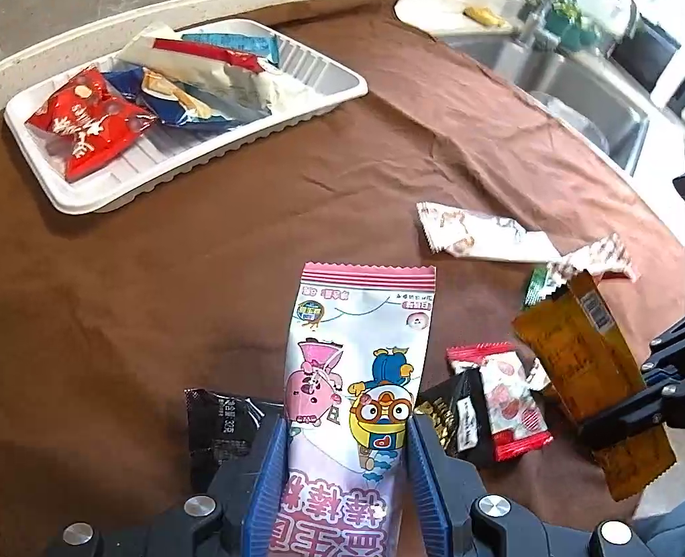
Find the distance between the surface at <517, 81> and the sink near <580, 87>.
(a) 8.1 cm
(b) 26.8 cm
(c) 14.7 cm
(b) 26.8 cm
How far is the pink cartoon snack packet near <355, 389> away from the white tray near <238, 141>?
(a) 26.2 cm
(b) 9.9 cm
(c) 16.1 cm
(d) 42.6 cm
(a) 26.2 cm
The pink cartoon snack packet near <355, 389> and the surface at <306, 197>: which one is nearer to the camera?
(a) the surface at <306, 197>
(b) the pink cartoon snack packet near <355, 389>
(b) the pink cartoon snack packet near <355, 389>
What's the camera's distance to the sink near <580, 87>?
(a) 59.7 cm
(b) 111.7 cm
(b) 111.7 cm
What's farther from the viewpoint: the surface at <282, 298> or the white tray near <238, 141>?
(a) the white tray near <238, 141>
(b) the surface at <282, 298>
(a) the white tray near <238, 141>
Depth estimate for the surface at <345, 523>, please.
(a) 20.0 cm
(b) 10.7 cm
(b) 10.7 cm
